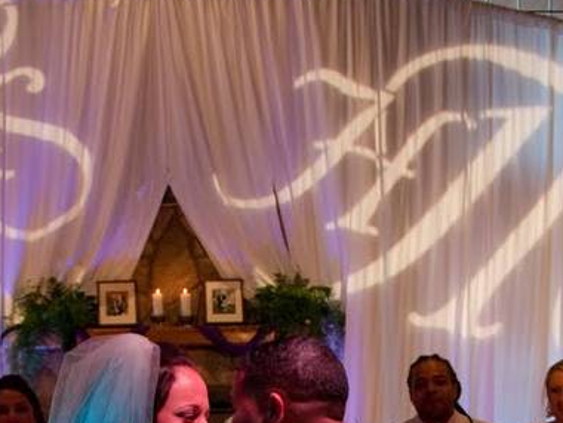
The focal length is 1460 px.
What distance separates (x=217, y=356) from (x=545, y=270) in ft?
6.01

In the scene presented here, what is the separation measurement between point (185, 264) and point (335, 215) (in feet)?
3.19

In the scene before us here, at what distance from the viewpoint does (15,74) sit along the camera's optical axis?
7.55 meters

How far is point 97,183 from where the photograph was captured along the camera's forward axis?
25.1ft

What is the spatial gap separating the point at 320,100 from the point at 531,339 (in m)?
1.71

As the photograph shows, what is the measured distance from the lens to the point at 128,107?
7.66 meters

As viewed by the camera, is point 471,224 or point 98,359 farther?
point 471,224

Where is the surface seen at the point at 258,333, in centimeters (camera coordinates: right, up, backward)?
(-12, -64, -762)

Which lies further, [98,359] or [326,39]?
[326,39]

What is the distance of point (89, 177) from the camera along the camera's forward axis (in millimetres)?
7641

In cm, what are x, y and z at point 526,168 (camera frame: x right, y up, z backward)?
(133, 23, -797)

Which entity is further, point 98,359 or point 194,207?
point 194,207

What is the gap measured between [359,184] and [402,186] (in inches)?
9.5

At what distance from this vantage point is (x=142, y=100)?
7.73 metres

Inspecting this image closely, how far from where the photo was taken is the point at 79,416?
8.81 ft

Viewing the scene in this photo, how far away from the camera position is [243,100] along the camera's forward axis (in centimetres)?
770

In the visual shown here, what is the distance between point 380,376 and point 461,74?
5.49 ft

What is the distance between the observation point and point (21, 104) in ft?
24.8

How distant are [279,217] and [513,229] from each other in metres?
1.28

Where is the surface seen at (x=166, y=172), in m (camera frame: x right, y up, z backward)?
(-0.61, 0.21, -7.74)

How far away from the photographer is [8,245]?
297 inches
